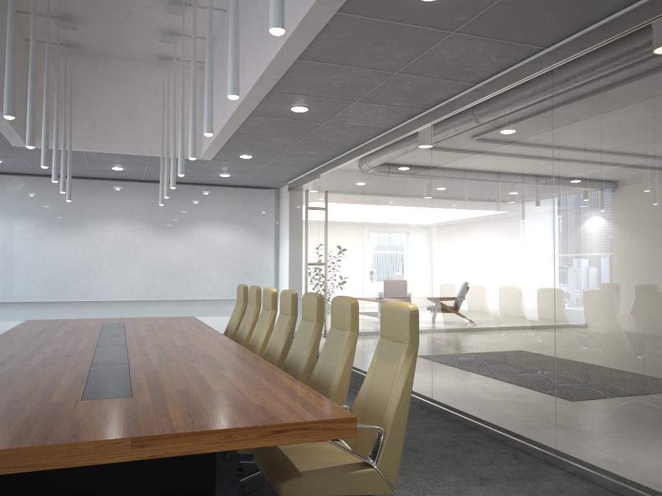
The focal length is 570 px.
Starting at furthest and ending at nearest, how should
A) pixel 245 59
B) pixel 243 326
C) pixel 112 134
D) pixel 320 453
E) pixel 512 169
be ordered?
pixel 112 134 → pixel 243 326 → pixel 245 59 → pixel 512 169 → pixel 320 453

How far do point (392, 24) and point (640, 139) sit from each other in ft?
6.52

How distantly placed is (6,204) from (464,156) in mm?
9269

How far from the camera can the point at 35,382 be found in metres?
3.60

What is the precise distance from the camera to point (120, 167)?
1062 centimetres

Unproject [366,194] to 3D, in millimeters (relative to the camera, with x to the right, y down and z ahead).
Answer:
(522, -800, 8493)

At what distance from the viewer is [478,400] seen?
5.78 m

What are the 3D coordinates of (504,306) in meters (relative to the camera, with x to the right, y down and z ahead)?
(1.64, 0.55, 5.41)

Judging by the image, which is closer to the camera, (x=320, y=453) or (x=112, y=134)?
(x=320, y=453)

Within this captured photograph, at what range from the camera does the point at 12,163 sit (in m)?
10.3

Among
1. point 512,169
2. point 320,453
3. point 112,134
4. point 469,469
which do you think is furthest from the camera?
point 112,134

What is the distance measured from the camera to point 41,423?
264 centimetres

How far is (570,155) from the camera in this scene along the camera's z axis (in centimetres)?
465

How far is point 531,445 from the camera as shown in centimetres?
502

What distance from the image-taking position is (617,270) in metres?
4.20

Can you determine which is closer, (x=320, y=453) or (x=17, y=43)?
(x=320, y=453)

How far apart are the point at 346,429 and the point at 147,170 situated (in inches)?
361

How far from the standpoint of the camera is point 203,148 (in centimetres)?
928

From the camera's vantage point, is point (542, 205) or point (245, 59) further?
point (245, 59)

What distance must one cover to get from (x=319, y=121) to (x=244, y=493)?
465cm

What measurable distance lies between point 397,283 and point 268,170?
14.5 ft

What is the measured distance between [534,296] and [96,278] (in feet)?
30.8

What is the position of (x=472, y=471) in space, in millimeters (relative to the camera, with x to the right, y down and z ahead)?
(1142, 1798, 4614)
